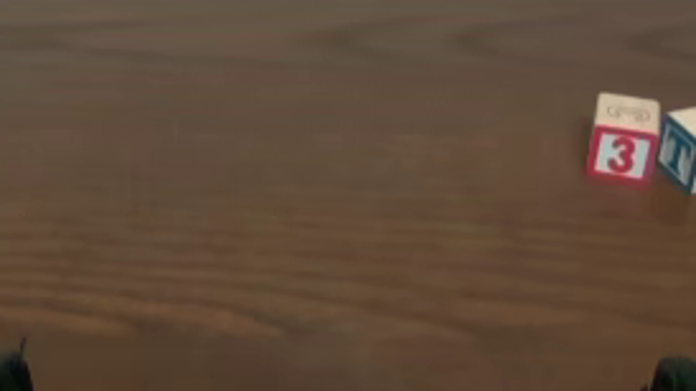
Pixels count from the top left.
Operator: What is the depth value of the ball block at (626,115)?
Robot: 15.3 inches
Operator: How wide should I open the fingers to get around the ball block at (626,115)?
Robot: 1.2 inches
